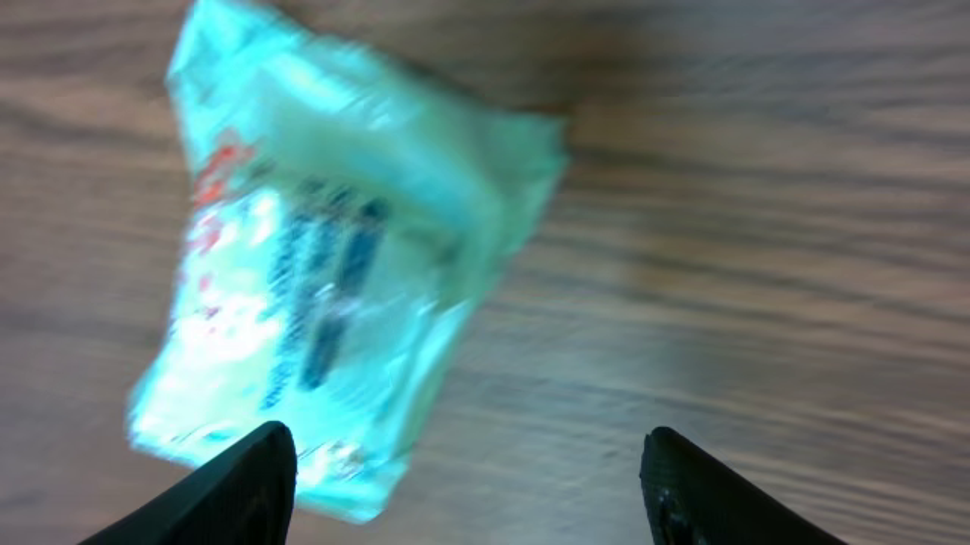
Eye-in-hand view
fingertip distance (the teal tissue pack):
6 cm
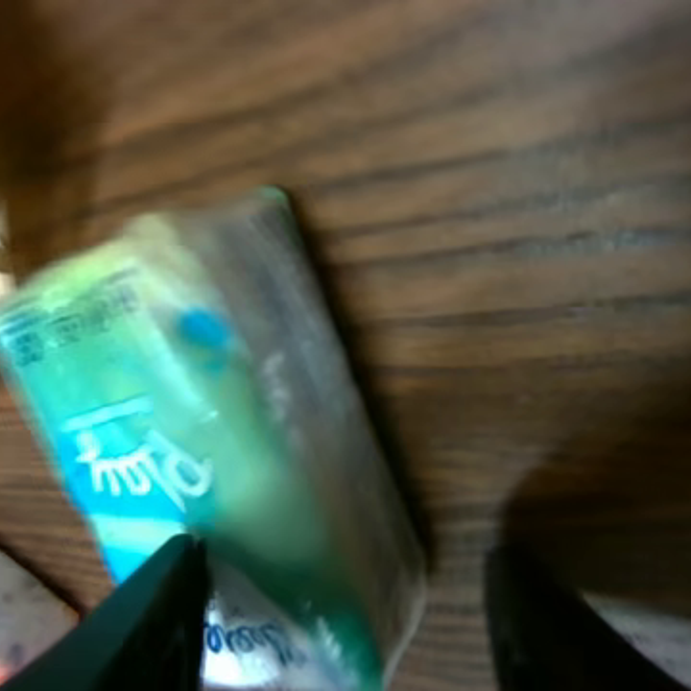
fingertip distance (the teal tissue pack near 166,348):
4 cm
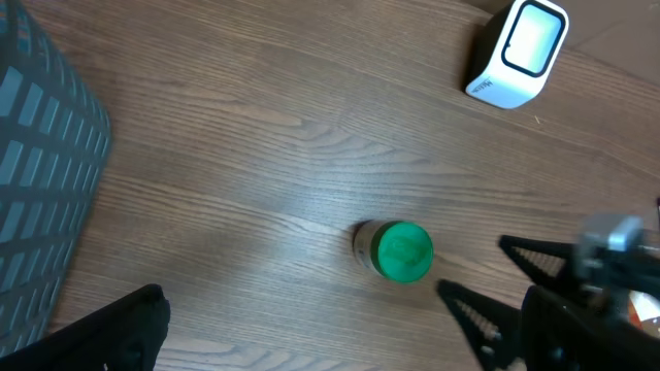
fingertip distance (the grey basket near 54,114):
24 cm
